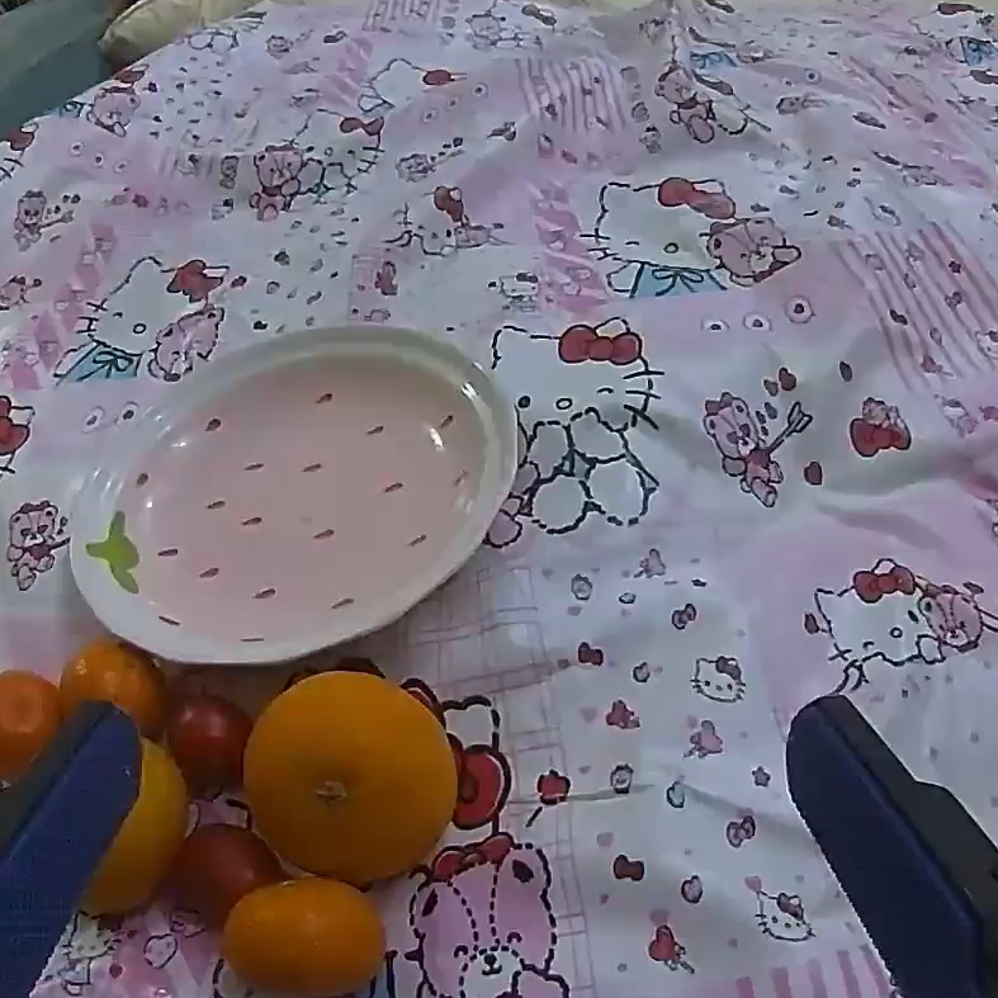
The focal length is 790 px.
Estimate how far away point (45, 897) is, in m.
0.072
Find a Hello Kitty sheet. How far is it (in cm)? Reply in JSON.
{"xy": [916, 392], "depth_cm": 31.1}
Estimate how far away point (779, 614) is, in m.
0.255
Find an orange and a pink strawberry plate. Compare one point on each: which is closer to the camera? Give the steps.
Orange: at (345, 758), depth ≈ 20.3 cm
Pink strawberry plate: at (303, 490), depth ≈ 34.7 cm
Depths: 20.3 < 34.7
Closer to the camera: orange
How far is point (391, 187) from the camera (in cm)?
51.6
